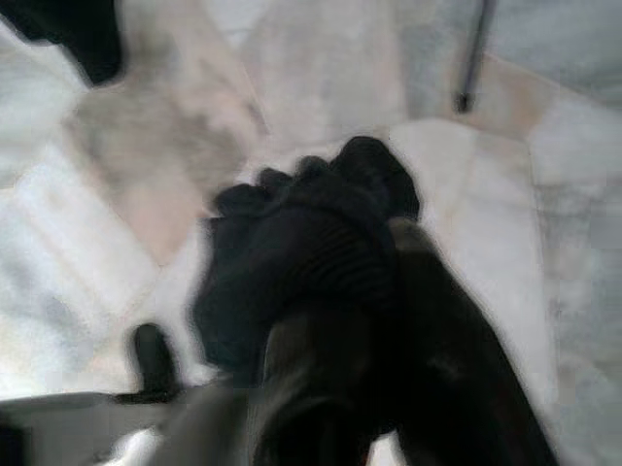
Depth to point (393, 130), please. Give it in cm. Format: JSON
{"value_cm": 64.7}
Based on this photo, what's the distance between point (464, 81) and point (108, 234) (cm)? Format: JSON
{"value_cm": 63.9}
How much distance separates the camera from point (525, 169) (cm)? Format: JSON
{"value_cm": 64.3}
From the camera, how far is point (29, 207) (cm)? Format: JSON
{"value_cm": 65.2}
